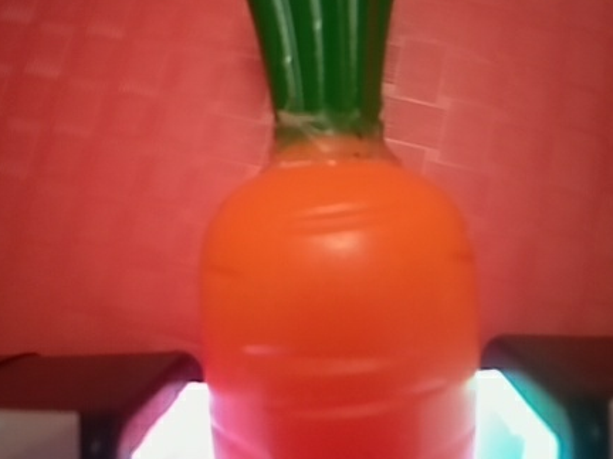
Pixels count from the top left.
- How much distance separates the camera from the spot at [26, 101]?
- 10.8cm
- Tell me how far into the scene the spot at [551, 128] sits, measured from the camera.
- 10.0cm
- From where this photo was taken, how far away is the spot at [494, 16]?
- 10.3cm
- Could you estimate how far the spot at [71, 194] is from the camera?
- 10.5cm
